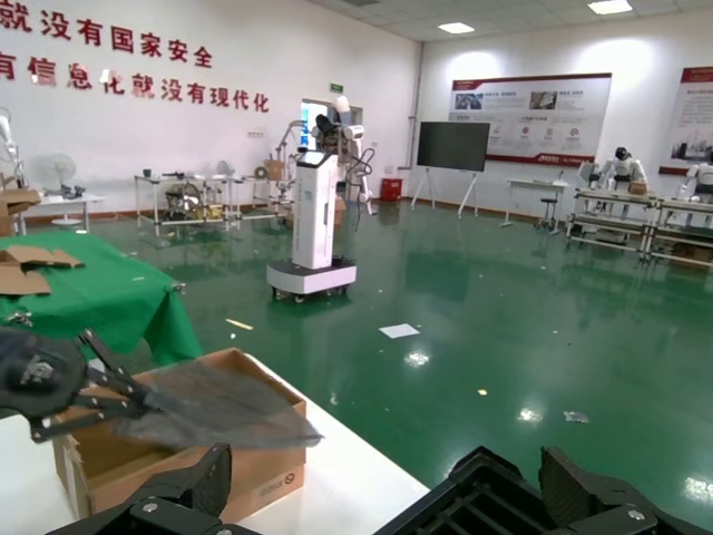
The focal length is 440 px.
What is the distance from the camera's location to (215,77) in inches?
254.85

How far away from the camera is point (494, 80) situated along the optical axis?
290.04 inches

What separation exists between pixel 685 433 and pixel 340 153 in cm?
287.0

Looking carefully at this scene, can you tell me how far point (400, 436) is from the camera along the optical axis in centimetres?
200.3

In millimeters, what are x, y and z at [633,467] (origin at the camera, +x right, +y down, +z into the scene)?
(1219, 875, 1917)

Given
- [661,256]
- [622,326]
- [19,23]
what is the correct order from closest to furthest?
[622,326] < [19,23] < [661,256]

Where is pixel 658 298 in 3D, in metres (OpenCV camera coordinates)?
(2.961, 0.273, 4.265)

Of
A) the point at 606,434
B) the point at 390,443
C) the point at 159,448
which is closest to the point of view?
the point at 159,448

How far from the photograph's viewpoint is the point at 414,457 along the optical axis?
187.6cm

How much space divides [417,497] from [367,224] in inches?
240.15

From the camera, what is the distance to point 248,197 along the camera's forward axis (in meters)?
6.86

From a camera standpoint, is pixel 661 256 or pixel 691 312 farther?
pixel 661 256

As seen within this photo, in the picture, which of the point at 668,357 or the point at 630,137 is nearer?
the point at 668,357

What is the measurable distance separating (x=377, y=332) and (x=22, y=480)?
8.168 ft

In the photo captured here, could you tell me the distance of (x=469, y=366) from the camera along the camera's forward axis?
2712 mm

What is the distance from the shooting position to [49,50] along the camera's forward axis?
5.18m

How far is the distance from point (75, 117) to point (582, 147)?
23.317ft

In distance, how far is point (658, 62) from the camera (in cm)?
604.4

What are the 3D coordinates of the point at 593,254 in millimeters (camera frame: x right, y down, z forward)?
(3094, -208, 5730)

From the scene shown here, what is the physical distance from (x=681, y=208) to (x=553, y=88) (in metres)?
2.63

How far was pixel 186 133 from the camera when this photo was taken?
6390mm

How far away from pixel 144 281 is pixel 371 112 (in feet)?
24.23
